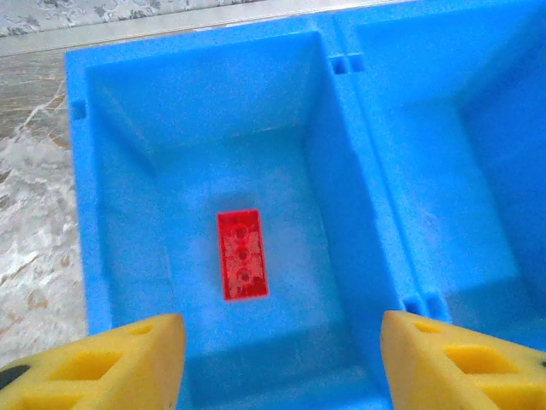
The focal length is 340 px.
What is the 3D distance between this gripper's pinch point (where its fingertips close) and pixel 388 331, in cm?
2.9

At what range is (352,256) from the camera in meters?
0.214

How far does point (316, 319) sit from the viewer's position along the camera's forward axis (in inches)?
10.11

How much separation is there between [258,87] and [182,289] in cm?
16.0

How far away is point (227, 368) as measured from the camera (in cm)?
24.6

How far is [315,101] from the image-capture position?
22.8cm

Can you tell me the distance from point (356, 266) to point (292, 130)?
5.38 inches

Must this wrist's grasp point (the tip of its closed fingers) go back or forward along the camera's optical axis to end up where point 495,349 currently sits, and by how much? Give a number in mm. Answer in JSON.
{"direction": "back", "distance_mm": 25}

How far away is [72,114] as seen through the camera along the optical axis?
17.2 cm

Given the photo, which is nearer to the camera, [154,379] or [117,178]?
[154,379]

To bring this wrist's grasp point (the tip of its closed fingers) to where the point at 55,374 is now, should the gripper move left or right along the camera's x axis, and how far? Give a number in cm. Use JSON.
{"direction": "left", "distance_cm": 4.3}

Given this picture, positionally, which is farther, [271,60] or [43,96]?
[43,96]

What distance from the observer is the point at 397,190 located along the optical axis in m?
0.169

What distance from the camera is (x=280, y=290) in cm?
26.1

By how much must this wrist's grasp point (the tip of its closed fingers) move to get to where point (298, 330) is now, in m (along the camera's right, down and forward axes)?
(0.015, 0.060, 0.161)

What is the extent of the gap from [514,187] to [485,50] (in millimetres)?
108

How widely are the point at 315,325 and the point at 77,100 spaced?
8.46 inches

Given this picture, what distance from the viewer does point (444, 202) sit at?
286 mm

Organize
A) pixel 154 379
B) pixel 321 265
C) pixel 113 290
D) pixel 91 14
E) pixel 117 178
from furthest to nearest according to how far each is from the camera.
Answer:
pixel 91 14 → pixel 321 265 → pixel 117 178 → pixel 113 290 → pixel 154 379

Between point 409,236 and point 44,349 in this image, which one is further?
point 44,349

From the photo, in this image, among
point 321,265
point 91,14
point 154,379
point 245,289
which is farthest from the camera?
point 91,14

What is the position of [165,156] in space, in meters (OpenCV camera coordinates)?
(-0.094, -0.041, 0.280)

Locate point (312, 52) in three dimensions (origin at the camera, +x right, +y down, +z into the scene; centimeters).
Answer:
(2.2, -9.5, 20.7)

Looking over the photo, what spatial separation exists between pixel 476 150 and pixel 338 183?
164 mm

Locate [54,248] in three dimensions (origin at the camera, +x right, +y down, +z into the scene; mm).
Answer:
(-177, 34, 263)

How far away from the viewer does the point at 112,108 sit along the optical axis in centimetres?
20.2

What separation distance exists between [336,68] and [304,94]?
5.5cm
